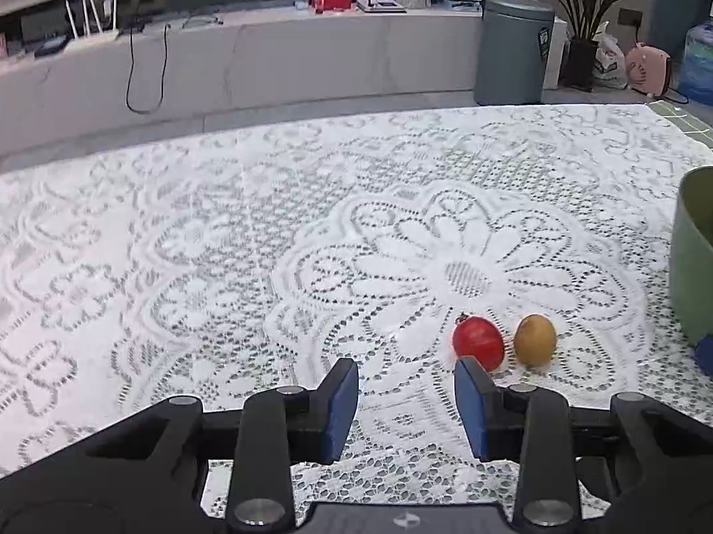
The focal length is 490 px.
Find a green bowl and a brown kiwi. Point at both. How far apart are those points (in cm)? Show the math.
Green bowl: pixel (692, 234), depth ≈ 24.6 cm
Brown kiwi: pixel (535, 339), depth ≈ 26.0 cm
Difference across the image ≈ 10.9 cm
Depth difference = 26.0 − 24.6 = 1.4 cm
Distance = √(difference across the image² + depth difference²) = √(10.9² + 1.4²) = 11.0 cm
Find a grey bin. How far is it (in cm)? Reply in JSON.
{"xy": [512, 48], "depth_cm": 154.9}
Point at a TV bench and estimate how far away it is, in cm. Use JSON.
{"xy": [206, 61], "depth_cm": 143.9}
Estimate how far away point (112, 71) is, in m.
1.331
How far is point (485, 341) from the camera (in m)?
0.254
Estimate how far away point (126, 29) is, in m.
1.380
